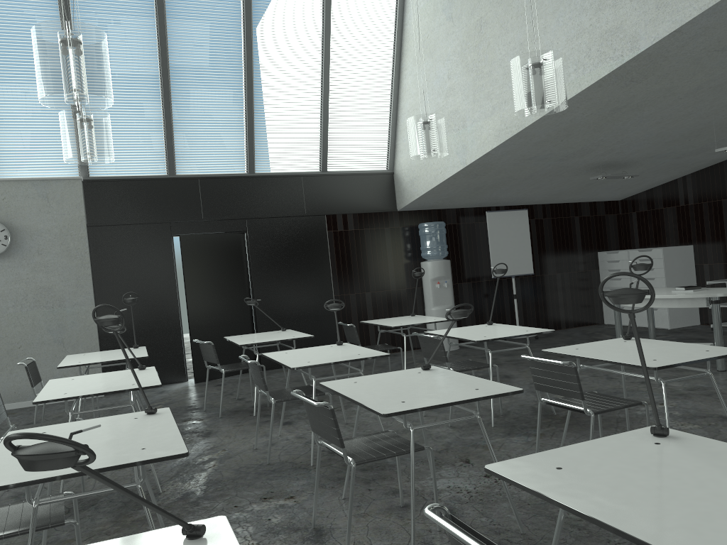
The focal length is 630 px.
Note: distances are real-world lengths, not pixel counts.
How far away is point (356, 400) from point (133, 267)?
17.9 ft

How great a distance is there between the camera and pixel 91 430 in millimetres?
2743

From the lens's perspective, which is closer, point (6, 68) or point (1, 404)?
point (1, 404)

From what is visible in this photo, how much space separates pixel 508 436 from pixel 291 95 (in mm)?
5380

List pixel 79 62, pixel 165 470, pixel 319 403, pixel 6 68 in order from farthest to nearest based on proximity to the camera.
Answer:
pixel 6 68
pixel 165 470
pixel 79 62
pixel 319 403

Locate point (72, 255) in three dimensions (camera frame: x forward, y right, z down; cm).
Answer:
(715, -330, -19)

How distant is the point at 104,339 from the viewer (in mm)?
7461

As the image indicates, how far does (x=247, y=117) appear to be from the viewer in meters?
7.89

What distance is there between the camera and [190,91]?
7593 mm

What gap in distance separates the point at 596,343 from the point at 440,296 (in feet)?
15.2

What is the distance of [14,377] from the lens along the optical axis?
6.92 m

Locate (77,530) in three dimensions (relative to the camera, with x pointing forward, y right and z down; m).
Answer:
(2.40, -1.09, 0.98)

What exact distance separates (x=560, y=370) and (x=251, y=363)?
2107mm

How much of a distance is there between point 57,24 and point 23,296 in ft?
15.3

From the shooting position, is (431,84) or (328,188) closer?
(431,84)

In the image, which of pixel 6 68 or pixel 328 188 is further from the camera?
pixel 328 188

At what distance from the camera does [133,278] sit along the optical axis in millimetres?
7586

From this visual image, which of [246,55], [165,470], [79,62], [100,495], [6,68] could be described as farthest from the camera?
[246,55]

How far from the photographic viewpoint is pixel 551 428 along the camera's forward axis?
14.8 feet

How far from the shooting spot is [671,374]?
19.6 feet

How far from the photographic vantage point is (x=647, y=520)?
1.43 meters

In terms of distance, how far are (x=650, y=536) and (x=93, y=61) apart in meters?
3.20

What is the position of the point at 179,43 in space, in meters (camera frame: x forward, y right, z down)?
(7.36, -2.15, -2.67)
